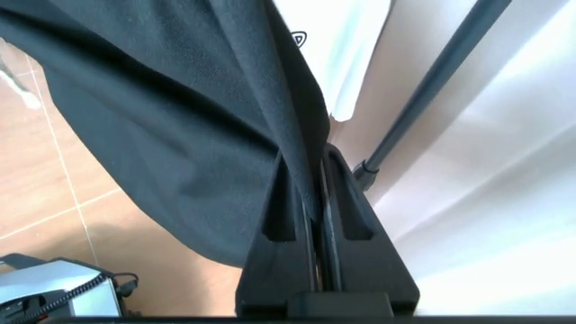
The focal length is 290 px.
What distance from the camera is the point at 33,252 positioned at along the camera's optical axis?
99.5 cm

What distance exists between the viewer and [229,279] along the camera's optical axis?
1041 millimetres

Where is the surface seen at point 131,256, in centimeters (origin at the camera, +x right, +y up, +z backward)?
(-54.7, -34.0, -103.6)

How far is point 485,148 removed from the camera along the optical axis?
1.760 feet

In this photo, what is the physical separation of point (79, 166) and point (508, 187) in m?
1.429

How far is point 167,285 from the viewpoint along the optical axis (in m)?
1.001

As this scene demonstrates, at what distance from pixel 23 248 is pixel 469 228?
54.55 inches

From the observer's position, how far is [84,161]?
1209 millimetres

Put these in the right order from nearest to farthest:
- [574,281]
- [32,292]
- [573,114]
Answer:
[573,114]
[574,281]
[32,292]

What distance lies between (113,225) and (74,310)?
405 millimetres

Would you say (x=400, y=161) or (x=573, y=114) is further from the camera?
(x=400, y=161)

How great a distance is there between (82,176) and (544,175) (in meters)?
1.436

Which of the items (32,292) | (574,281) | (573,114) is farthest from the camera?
(32,292)

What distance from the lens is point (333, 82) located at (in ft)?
2.346

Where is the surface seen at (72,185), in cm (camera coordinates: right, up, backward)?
(-84.3, -9.4, -114.5)

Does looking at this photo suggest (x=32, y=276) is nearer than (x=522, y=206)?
No

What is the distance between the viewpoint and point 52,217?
1068 mm

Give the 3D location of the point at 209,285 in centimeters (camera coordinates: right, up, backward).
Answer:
(-26.5, -43.5, -101.9)

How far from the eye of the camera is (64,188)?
3.719 ft

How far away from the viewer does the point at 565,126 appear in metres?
0.417

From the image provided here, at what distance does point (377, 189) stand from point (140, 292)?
0.853 meters

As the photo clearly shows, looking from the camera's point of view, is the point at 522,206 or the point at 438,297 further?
the point at 438,297

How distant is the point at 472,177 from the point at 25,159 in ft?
5.083
